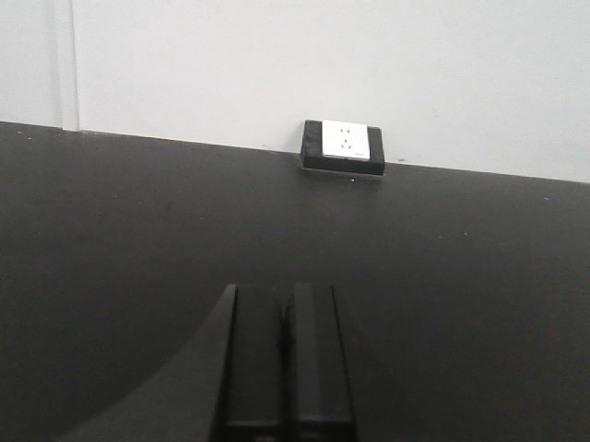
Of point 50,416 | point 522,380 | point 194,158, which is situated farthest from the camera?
point 194,158

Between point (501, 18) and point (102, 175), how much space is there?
0.719 m

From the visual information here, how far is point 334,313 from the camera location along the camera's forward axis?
0.104 meters

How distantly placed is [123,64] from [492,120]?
2.290ft

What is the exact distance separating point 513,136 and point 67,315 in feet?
2.766

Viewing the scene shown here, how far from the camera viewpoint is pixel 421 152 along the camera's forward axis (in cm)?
90.7

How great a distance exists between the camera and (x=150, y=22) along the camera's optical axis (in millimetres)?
797

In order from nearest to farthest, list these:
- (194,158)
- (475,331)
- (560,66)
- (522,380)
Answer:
1. (522,380)
2. (475,331)
3. (194,158)
4. (560,66)

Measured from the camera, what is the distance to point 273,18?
0.799m

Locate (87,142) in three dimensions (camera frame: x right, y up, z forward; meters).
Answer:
(-0.340, 0.102, 0.801)

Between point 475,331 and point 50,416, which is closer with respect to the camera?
point 50,416

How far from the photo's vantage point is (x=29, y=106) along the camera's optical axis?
33.44 inches

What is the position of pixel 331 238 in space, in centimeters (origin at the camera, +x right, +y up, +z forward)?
(6.1, -4.7, 57.0)

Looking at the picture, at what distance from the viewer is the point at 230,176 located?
2.397 feet

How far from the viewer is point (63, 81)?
0.832 metres

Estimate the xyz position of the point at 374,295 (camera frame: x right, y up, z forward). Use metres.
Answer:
(0.093, -0.096, 0.463)

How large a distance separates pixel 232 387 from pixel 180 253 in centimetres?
42.1

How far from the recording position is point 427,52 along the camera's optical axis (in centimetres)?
82.8

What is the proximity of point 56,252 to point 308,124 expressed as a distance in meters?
0.521

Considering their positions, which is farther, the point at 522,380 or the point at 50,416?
the point at 522,380

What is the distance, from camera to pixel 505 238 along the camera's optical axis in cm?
63.4

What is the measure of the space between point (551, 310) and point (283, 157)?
51.3 cm

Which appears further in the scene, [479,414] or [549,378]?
[549,378]
